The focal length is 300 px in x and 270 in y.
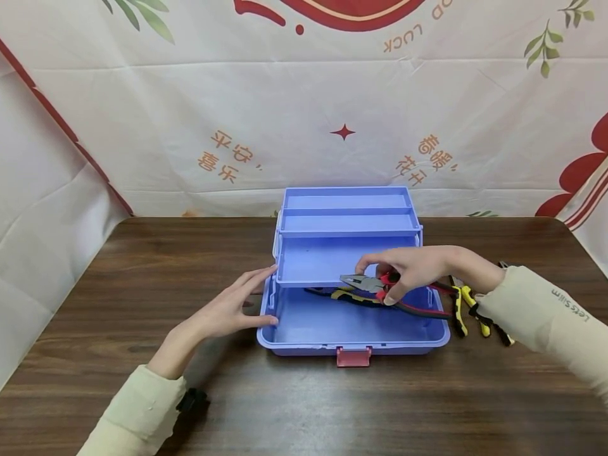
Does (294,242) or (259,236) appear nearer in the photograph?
(294,242)

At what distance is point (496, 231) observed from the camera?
0.670 meters

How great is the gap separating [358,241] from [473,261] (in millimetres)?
231

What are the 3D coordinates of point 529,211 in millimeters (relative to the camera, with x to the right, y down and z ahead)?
(509, -42, 639)

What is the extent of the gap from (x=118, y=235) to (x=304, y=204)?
0.431 meters

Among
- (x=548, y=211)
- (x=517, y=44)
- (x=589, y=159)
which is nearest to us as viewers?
(x=517, y=44)

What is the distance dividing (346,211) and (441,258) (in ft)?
0.778

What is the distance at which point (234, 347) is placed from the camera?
494mm

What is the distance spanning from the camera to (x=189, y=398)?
0.381 m

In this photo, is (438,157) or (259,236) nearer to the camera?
(438,157)

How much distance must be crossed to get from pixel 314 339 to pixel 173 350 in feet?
0.682

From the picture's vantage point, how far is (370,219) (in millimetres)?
526

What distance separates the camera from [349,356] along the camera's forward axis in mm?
438

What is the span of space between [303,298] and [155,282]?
28.5 cm

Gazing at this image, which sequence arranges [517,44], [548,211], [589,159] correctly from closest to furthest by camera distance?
[517,44] < [589,159] < [548,211]

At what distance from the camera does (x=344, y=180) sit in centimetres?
61.6

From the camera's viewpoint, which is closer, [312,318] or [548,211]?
[312,318]

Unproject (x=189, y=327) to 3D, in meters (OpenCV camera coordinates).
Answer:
(-0.141, 0.137, 0.386)

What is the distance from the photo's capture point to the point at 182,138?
547 mm

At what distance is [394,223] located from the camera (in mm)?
514

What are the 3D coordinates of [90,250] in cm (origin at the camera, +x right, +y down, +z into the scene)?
(-43.2, 5.0, 65.3)

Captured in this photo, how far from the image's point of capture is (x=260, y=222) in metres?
0.714

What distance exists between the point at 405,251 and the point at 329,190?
0.812ft
